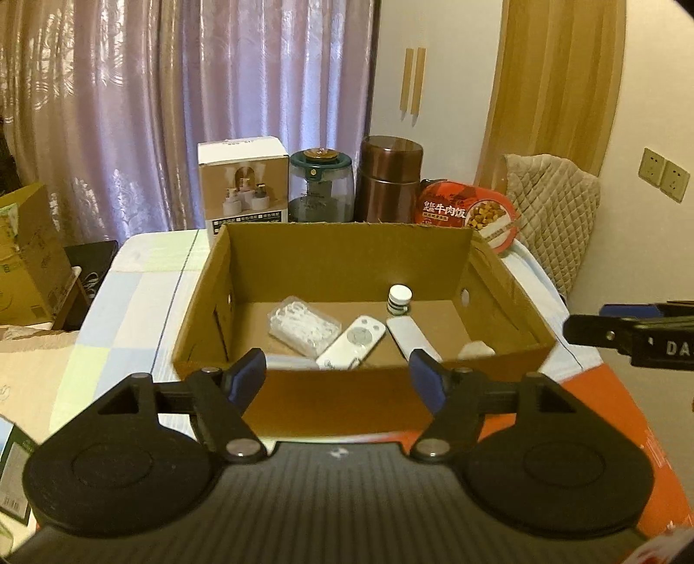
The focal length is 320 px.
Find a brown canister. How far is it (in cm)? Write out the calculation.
Position in the image: (389, 173)
Opposite edges: (357, 177), (419, 183)
Size in the image = sqrt((419 - 357)^2 + (183 - 177)^2) = 62 px
True size: about 10.5 cm
Distance = focal length * true size / size in the image = 320 * 10.5 / 62 = 54.2 cm
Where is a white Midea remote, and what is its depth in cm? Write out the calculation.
Position in the image: (362, 336)
Opposite edges: (340, 334), (364, 358)
Size in the image = sqrt((364 - 340)^2 + (358 - 334)^2) = 34 px
True size: about 4.2 cm
Distance = focal length * true size / size in the image = 320 * 4.2 / 34 = 39.5 cm
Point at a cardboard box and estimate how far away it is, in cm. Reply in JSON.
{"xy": [343, 269], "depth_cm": 42.6}
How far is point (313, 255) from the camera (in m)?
0.408
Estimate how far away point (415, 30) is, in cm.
76.7
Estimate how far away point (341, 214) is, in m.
0.536
